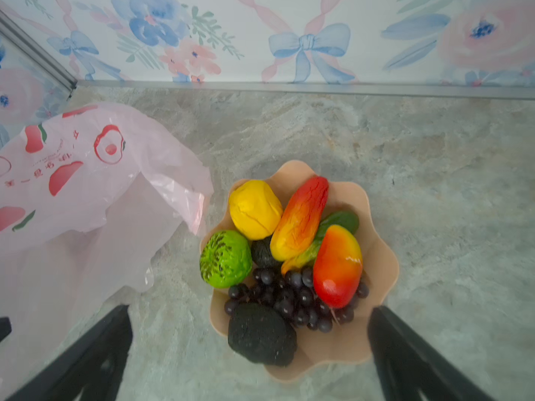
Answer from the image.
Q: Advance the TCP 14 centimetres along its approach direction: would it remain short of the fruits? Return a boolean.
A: True
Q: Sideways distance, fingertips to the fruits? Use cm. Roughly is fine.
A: Right 5 centimetres.
